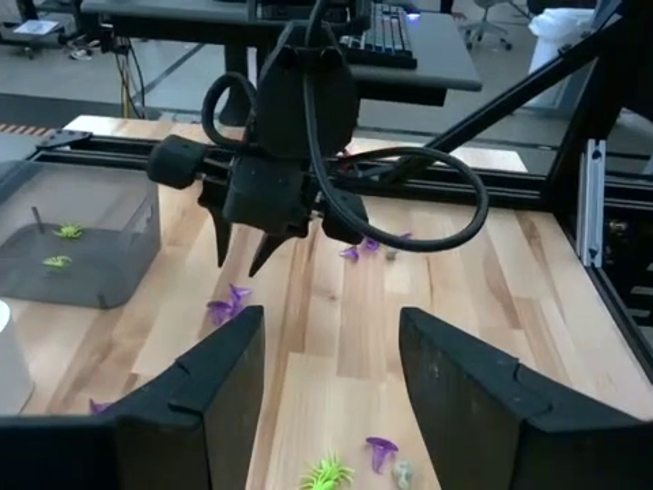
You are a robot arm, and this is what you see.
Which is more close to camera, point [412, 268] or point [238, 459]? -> point [238, 459]
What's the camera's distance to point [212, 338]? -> around 8.4 centimeters
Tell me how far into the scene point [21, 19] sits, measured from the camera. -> around 383.3 centimeters
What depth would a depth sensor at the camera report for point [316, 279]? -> around 47.2 centimeters
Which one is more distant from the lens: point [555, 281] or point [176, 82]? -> point [176, 82]
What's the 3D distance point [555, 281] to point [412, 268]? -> around 15.6 centimeters
